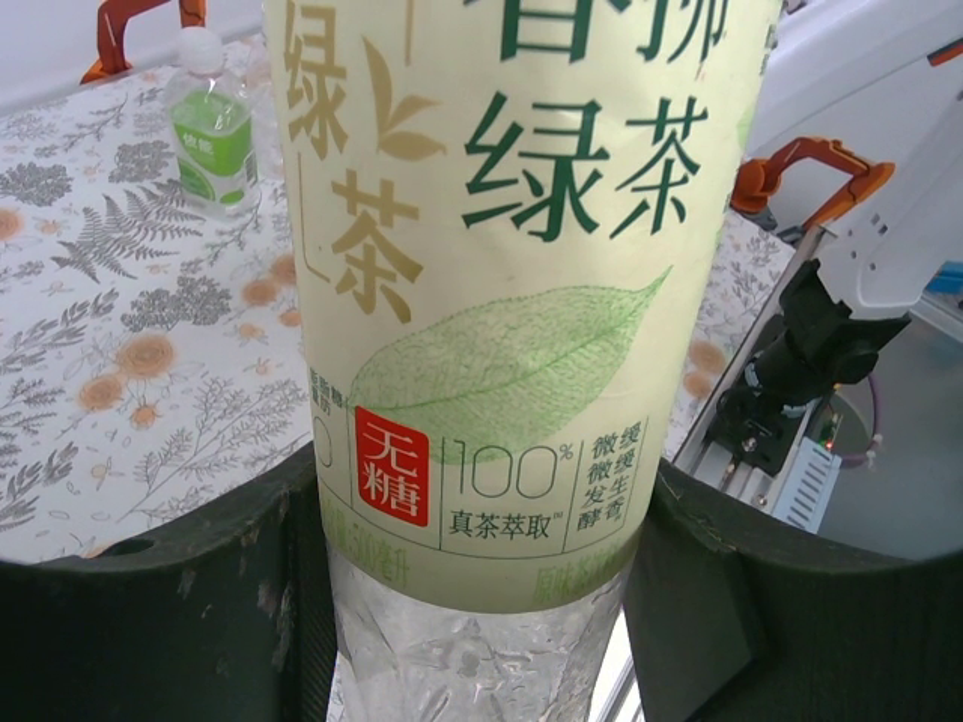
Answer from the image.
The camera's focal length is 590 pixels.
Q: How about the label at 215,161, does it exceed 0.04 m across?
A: Yes.
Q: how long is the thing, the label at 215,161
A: 0.097 m.
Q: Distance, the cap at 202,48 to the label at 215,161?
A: 0.089 m.
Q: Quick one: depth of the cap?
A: 0.446 m.
